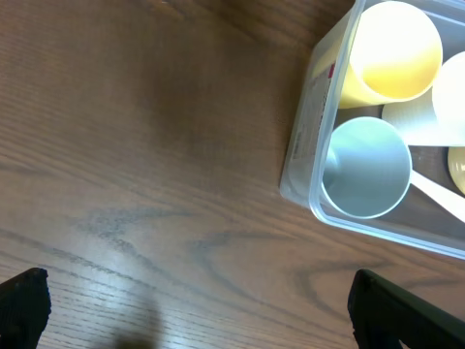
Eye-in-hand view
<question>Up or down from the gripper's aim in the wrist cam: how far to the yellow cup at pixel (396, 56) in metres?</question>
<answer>up: 0.046 m</answer>
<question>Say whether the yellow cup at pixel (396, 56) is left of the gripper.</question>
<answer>no</answer>
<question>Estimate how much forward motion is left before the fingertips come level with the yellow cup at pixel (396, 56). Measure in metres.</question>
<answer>0.207 m</answer>
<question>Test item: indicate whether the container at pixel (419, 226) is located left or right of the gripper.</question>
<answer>right</answer>
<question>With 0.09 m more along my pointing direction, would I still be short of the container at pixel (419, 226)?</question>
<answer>yes</answer>
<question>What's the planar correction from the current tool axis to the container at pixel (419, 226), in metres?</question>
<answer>right: 0.241 m and down: 0.124 m</answer>
